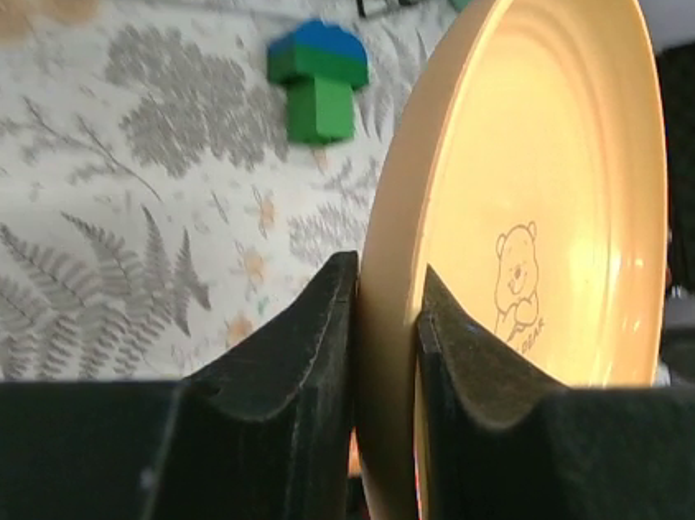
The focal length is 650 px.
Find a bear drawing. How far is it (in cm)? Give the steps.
Position in the image: (517, 254)
Edge pixels: (516, 335), (518, 226)
Apparent size = √((518 - 516)² + (335 - 226)²) = 109 px
True size ≈ 3.6 cm
Depth = focal length · true size / apparent size = 650 · 3.6 / 109 = 21.5 cm
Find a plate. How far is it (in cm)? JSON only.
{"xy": [524, 173], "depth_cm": 21.7}
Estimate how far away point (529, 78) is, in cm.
21.5
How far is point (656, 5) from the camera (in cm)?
84.0
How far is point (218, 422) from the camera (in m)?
0.04
